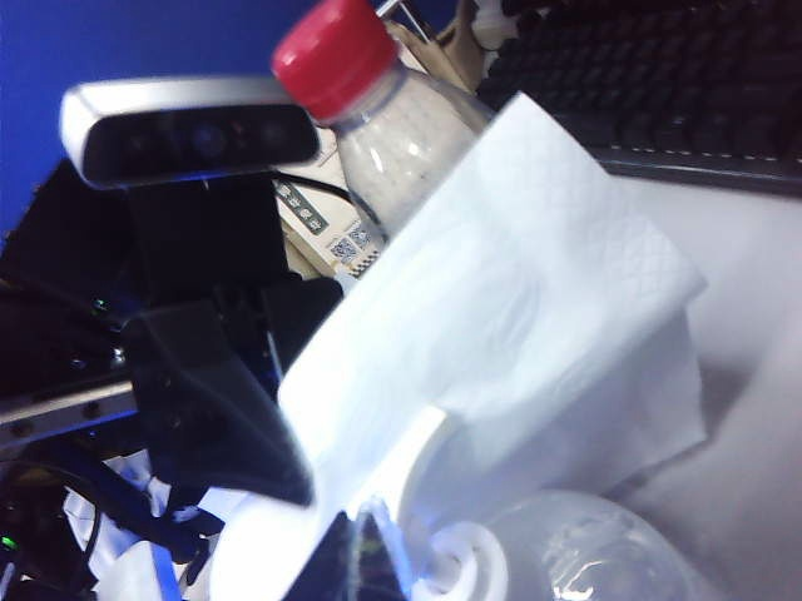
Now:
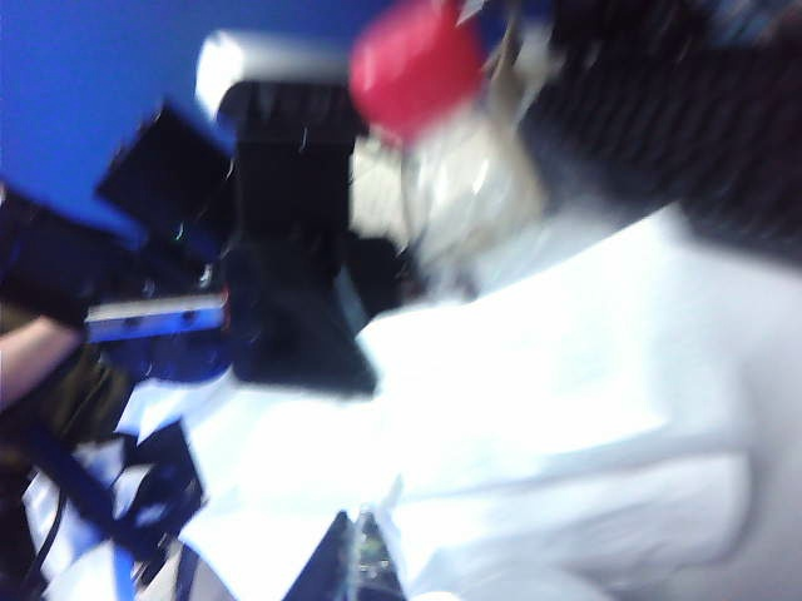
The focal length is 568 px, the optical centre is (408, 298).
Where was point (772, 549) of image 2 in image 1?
[749, 455]
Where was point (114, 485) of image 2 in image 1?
[147, 486]
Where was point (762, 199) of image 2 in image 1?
[715, 125]
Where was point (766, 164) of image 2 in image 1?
[716, 90]
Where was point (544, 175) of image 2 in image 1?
hidden
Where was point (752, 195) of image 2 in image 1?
[705, 122]
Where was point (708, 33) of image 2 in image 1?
out of view
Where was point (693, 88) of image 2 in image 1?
[644, 23]
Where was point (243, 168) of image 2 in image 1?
moved
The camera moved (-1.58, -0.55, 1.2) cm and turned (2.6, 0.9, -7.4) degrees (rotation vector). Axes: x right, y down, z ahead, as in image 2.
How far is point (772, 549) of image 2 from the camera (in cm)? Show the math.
In image 1: (749, 455)
Lens distortion: small
Corrected for the turn = (749, 455) rotated by (-2.6, -0.9, 7.4) degrees = (717, 524)
Shift in x = 717 - 772 = -55 px
Pixels from centre = 717 - 408 = 309 px
Depth = (focal length × move right - pixels from centre × move ahead) / shift = (568 × (-1.58) - 309 × 1.2) / (-55) = (-897.44 - 370.8) / (-55) = -1268.24 / (-55) = 23.1 cm
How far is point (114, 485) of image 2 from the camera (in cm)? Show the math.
In image 1: (147, 486)
Lens distortion: small
Corrected for the turn = (147, 486) rotated by (-2.6, -0.9, 7.4) degrees = (108, 480)
Shift in x = 108 - 114 = -6 px, too small to triangulate
Estimated depth ≈ 99.1 cm
